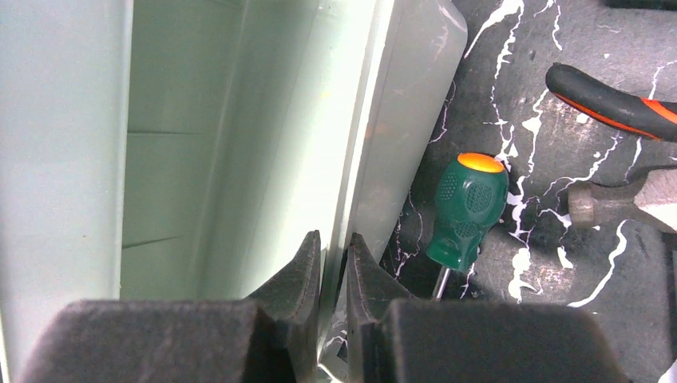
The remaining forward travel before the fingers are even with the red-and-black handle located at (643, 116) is 2.3 centimeters.
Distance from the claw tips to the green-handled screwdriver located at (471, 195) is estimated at 6.8 centimeters.
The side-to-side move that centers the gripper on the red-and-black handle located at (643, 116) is 11.7 centimeters right.
